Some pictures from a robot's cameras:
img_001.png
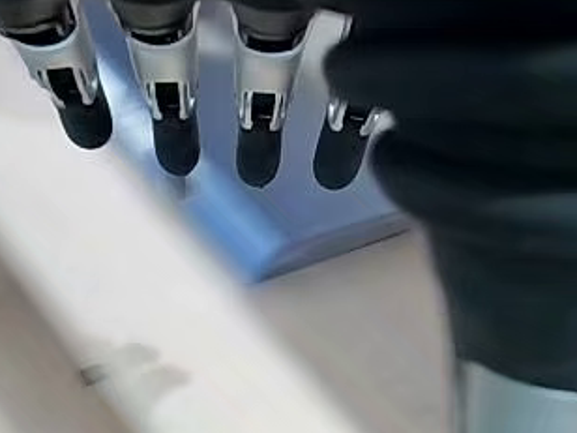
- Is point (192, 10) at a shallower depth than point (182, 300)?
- Yep
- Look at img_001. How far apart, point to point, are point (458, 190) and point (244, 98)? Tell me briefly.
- The distance separating point (458, 190) and point (244, 98) is roughly 109 millimeters.
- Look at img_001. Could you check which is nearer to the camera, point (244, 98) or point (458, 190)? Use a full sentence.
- In the comparison between point (244, 98) and point (458, 190), the closer to the camera is point (458, 190).
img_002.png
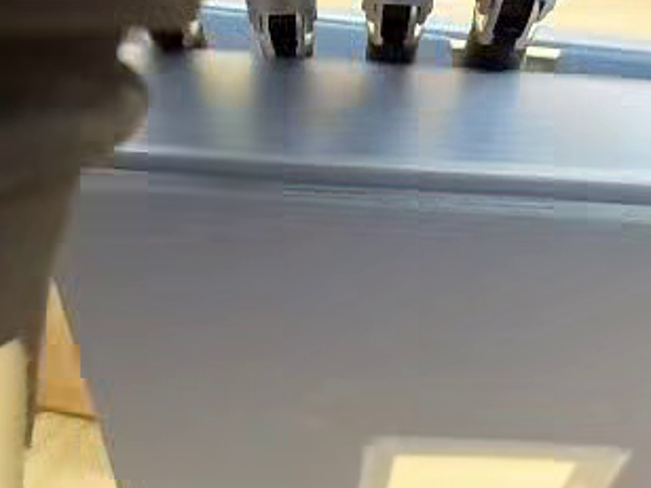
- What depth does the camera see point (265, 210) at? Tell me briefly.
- The depth of point (265, 210) is 109 millimeters.
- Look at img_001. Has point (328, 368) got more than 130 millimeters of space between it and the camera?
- Yep
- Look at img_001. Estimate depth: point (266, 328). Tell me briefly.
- The camera is separated from point (266, 328) by 301 millimeters.
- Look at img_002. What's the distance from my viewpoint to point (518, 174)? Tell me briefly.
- The distance from the camera to point (518, 174) is 109 millimeters.
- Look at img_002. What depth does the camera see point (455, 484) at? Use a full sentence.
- The distance between the camera and point (455, 484) comes out to 166 millimeters.
